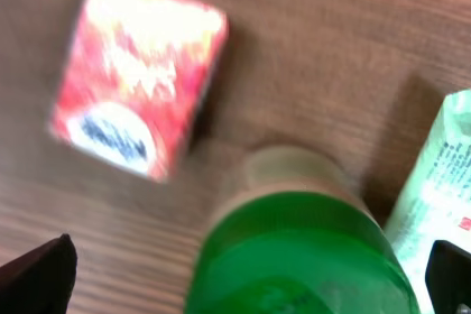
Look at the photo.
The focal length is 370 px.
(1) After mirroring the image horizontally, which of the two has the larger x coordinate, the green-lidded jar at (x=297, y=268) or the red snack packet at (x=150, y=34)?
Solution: the red snack packet
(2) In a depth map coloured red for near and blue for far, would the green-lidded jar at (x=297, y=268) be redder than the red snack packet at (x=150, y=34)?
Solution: yes
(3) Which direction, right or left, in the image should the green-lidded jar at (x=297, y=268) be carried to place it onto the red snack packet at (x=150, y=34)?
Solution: left
